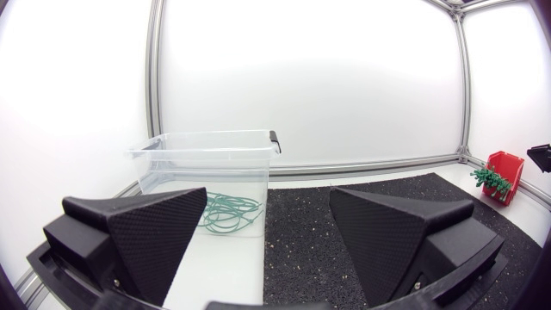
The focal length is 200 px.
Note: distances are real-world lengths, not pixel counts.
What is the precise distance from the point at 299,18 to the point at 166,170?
0.578m

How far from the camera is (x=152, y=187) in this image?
0.994 feet

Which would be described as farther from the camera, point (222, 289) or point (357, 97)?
point (357, 97)

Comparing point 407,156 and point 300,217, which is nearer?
point 300,217

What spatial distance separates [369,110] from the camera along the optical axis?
1.968 ft

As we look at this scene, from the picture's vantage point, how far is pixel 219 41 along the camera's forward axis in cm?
55.7

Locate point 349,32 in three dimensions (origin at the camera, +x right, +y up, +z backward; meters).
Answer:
(0.276, 0.365, -0.545)

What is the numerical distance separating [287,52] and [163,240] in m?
0.602

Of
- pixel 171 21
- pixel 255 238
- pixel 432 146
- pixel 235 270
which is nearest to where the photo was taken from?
pixel 235 270

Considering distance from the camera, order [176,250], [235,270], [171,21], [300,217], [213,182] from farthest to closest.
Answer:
[171,21] > [300,217] > [213,182] > [235,270] > [176,250]

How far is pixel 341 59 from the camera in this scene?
567 mm

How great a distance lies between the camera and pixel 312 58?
569mm

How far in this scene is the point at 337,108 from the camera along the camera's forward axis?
600mm

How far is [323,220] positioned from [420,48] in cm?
75.6

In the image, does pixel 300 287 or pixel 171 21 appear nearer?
pixel 300 287

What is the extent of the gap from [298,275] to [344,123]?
50.3cm

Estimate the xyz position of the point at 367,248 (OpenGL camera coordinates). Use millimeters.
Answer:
(41, -45, -64)

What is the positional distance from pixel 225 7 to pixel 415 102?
774 millimetres

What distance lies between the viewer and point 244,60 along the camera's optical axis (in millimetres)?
571

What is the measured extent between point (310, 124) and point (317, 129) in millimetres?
29

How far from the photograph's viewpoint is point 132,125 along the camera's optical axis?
474 millimetres

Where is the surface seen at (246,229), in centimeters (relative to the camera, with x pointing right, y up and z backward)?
(-4.0, -17.1, -34.6)

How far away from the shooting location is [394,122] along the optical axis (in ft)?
1.989
